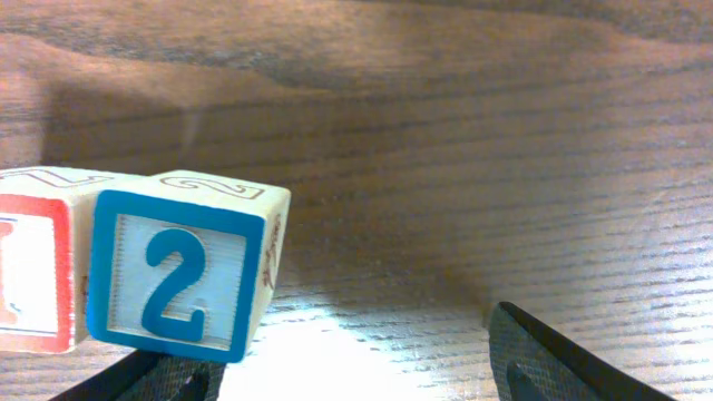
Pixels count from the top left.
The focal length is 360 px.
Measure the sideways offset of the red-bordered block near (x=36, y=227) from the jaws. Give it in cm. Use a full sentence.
Measured sideways from the fingers, the position of the red-bordered block near (x=36, y=227) is 5.4 centimeters to the left.
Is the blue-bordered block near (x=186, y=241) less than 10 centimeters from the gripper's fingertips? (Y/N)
Y
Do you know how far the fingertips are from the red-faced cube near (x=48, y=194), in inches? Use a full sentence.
Measured at the fingertips, my distance to the red-faced cube near (x=48, y=194) is 2.8 inches.
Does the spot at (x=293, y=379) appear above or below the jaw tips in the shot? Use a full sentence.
In the shot, the spot at (x=293, y=379) is below the jaw tips.
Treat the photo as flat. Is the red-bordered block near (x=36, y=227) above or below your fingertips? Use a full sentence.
The red-bordered block near (x=36, y=227) appears above the fingertips in the photo.
